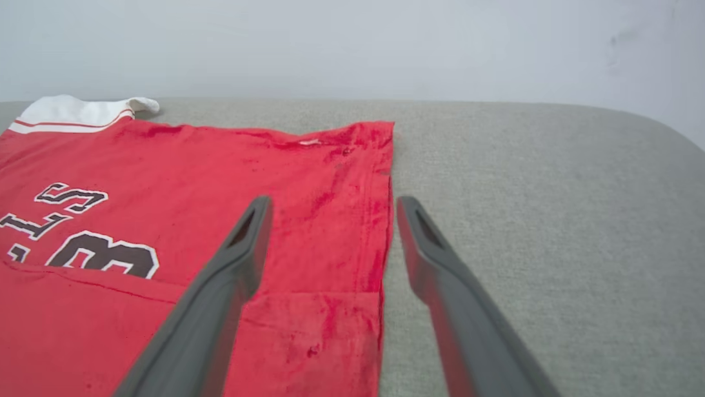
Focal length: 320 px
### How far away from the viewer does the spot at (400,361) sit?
The spot at (400,361) appears at a camera distance of 0.162 meters.

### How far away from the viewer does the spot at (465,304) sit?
The spot at (465,304) appears at a camera distance of 0.073 meters.

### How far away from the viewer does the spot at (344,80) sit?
The spot at (344,80) appears at a camera distance of 0.525 meters.

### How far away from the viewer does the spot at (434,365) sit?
The spot at (434,365) appears at a camera distance of 0.161 meters.

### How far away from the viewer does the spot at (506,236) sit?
The spot at (506,236) appears at a camera distance of 0.215 meters.

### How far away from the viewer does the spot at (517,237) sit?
The spot at (517,237) appears at a camera distance of 0.215 meters.

